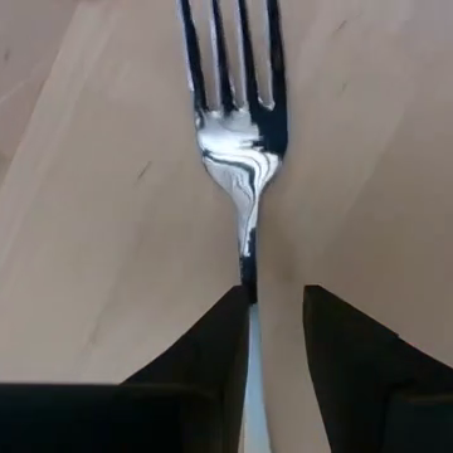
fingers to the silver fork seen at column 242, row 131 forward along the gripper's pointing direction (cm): 2.1
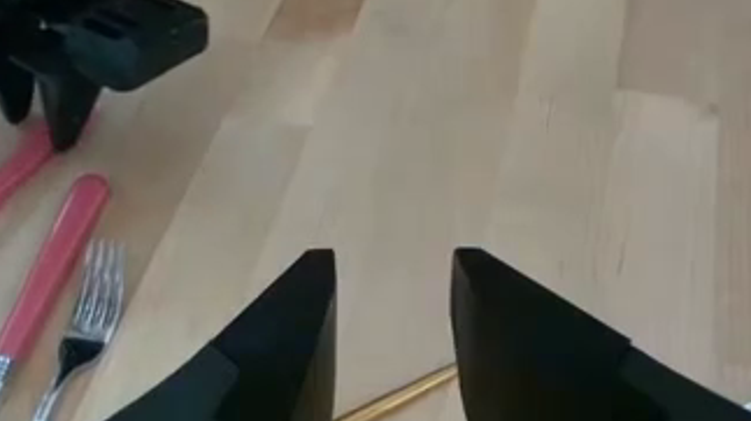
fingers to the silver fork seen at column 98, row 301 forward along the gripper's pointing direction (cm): 19.1
